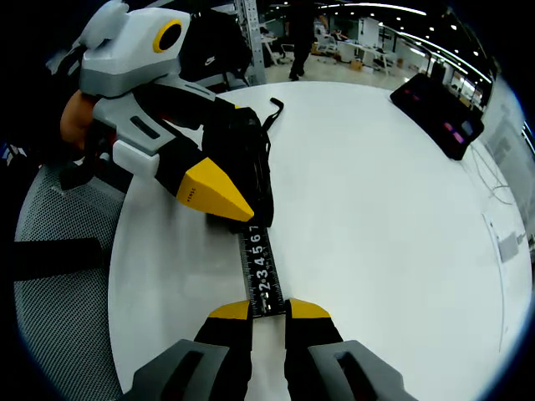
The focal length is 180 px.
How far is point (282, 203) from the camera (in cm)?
17.1
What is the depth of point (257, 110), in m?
0.275
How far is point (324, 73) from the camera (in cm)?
213.9
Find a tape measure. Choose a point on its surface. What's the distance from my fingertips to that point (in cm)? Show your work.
Where the fingertips would meet: pixel (274, 294), depth ≈ 12.5 cm
Tape measure: pixel (266, 300), depth ≈ 10.7 cm
Ahead = object depth − fingertip depth = 10.7 − 12.5 = -1.8 cm
Right of the fingertips ≈ -0.6 cm
Down from the fingertips ≈ -0.5 cm
Straight-line distance = √(ahead² + right² + down²) = √((-1.8)² + (-0.6)² + (-0.5)²) = 2.0 cm
